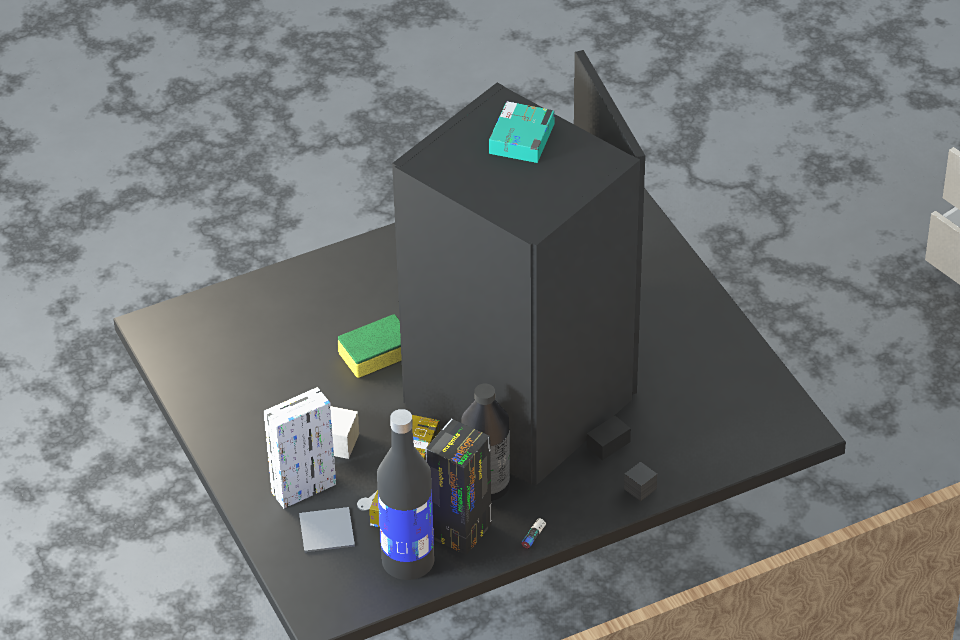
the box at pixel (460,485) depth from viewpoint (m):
4.07
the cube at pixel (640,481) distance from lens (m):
4.23
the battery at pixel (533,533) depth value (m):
4.19
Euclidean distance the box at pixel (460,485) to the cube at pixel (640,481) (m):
0.30
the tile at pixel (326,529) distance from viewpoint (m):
4.21
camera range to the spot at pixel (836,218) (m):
5.64
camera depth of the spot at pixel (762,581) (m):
3.91
